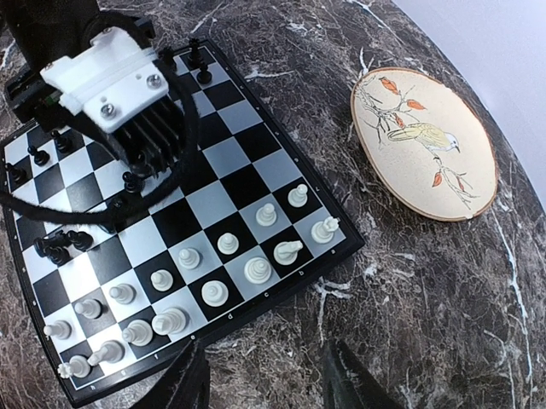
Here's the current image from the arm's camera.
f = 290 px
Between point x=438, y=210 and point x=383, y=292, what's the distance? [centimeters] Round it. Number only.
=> 10
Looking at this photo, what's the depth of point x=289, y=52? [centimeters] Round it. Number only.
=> 33
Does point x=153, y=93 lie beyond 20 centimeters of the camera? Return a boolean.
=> false
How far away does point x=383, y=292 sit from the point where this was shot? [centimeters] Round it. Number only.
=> 24
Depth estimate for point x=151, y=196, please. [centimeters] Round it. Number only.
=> 12
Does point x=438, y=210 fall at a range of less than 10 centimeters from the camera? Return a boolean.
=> false
